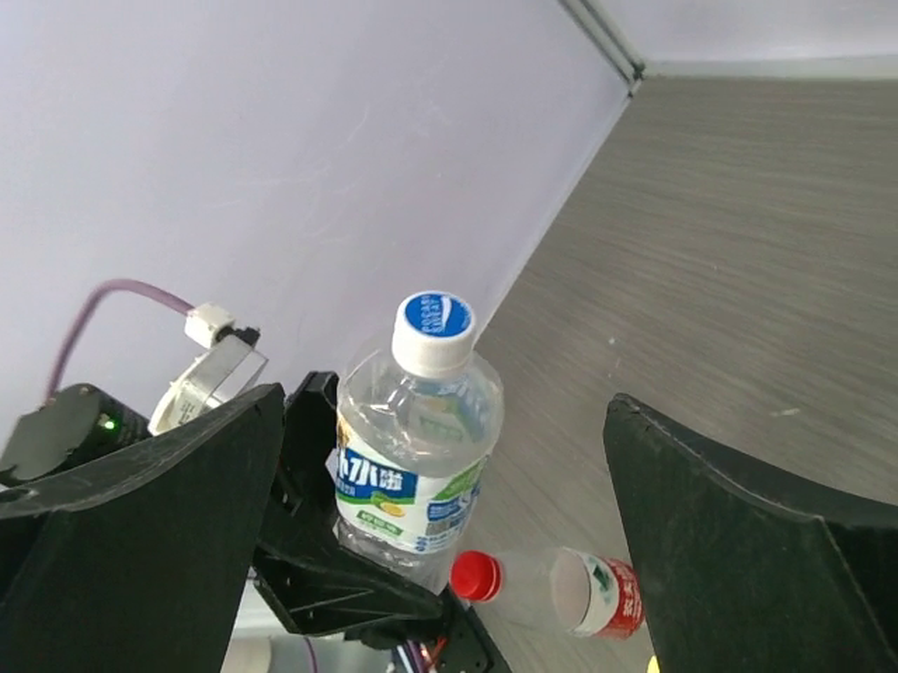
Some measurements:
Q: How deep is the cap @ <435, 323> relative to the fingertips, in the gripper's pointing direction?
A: I'd say 2.0 inches.
